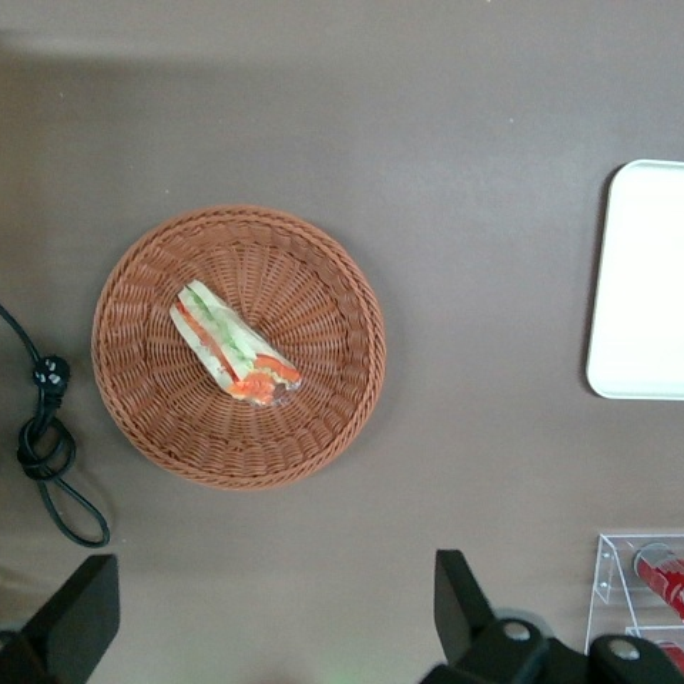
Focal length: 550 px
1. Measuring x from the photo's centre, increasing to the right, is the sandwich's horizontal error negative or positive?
Negative
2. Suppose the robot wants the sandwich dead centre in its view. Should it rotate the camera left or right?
Left
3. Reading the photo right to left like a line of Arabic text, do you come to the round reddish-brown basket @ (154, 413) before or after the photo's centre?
After
